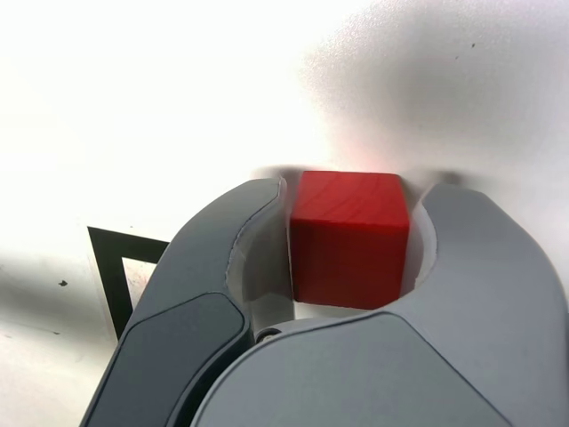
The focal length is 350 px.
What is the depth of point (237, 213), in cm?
10.1
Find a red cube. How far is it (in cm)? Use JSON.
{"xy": [348, 238], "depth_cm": 11.4}
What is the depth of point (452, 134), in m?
0.133
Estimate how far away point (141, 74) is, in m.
0.143
